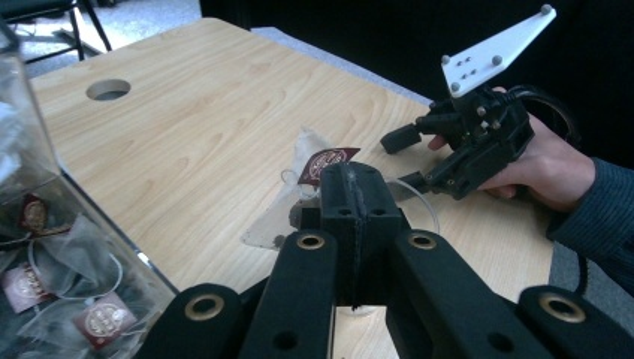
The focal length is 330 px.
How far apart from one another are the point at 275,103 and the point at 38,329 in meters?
0.322

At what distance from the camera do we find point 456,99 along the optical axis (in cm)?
26.7

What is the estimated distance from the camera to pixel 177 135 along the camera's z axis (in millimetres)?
359

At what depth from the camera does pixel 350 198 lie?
0.300 ft

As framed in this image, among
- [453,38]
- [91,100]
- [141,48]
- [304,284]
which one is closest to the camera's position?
[304,284]

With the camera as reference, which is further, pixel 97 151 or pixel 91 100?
pixel 91 100

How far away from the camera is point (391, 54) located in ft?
3.652

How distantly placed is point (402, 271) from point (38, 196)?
0.644 ft

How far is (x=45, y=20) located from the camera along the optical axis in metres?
1.641

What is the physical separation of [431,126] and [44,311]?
1.088ft

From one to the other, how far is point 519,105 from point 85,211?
1.037ft

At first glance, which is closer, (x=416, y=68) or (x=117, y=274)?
(x=117, y=274)

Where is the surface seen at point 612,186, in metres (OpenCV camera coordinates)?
(0.255, 0.006, 0.279)

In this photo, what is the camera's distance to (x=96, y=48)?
1440mm

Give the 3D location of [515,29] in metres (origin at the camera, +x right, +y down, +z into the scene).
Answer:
(0.151, -0.115, 0.246)

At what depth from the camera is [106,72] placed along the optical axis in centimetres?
42.7

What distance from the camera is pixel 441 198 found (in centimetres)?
33.8

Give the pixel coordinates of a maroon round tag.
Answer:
(326, 162)

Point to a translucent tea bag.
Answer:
[299,175]
